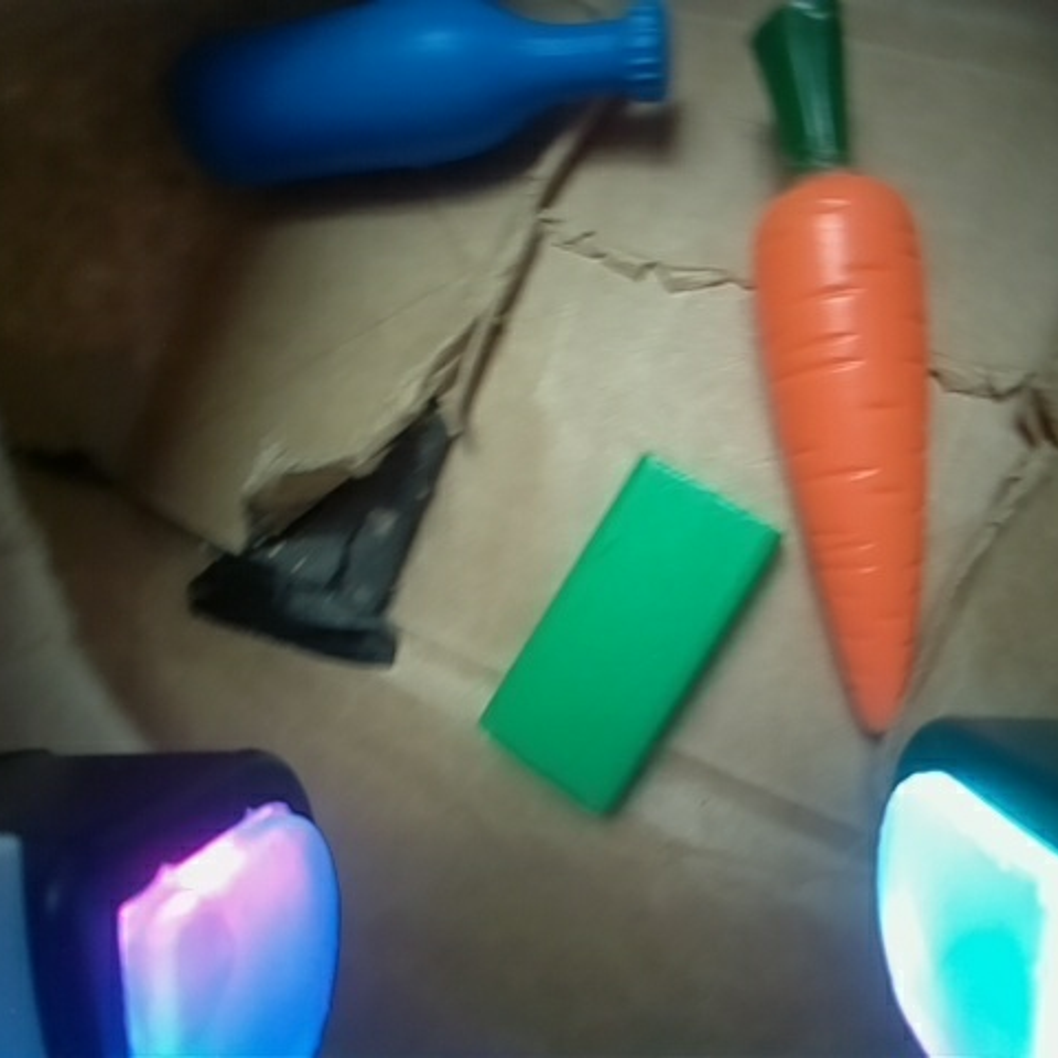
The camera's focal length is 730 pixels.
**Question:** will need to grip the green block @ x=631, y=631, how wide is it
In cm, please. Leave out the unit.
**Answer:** 2.9

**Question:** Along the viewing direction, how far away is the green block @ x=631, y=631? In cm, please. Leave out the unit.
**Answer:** 12.9

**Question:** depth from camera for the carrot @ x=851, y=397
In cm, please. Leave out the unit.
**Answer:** 11.4

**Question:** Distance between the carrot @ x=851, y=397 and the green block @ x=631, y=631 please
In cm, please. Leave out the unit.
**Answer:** 5.3

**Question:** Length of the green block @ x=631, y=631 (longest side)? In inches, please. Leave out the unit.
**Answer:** 2.3

